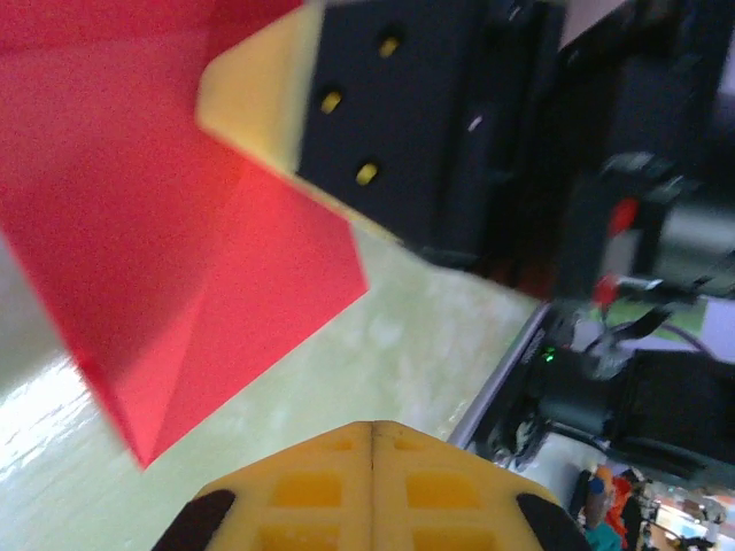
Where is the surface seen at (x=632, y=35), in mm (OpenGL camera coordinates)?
(50, 46, -85)

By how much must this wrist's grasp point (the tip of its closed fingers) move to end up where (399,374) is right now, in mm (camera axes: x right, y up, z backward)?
(14, -19, -127)

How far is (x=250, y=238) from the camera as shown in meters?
0.138

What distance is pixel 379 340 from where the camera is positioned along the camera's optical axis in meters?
0.204

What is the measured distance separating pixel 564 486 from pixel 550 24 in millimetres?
667

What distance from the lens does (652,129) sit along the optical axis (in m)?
0.075

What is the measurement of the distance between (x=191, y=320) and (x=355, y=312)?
74 mm

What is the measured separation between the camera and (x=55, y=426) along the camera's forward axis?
0.342 feet

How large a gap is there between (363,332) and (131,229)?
0.106 meters

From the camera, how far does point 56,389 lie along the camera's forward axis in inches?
4.05

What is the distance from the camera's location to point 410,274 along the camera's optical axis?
0.704 feet

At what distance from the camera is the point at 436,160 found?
98 mm

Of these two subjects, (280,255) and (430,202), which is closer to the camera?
(430,202)

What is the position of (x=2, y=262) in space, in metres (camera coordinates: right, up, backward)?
(-0.074, 0.003, -0.091)

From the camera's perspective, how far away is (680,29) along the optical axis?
0.074 m

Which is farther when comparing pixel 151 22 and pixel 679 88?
pixel 151 22

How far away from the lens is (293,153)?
9.6cm

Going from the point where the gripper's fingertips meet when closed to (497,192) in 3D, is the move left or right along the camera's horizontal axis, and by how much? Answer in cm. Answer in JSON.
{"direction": "right", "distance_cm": 3.0}

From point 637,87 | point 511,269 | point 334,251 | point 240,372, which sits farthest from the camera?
point 334,251

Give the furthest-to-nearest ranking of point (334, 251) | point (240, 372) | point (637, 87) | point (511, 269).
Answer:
1. point (334, 251)
2. point (240, 372)
3. point (511, 269)
4. point (637, 87)

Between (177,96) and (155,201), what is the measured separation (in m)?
0.027

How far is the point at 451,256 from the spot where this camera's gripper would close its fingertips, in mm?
41

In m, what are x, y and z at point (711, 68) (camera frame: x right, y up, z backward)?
(0.058, 0.035, -0.075)

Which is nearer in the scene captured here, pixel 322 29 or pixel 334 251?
pixel 322 29

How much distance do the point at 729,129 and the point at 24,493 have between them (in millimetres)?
180

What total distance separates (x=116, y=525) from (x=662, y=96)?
0.520ft

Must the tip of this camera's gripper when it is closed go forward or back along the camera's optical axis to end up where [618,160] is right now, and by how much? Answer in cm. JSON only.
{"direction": "back", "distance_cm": 1.9}
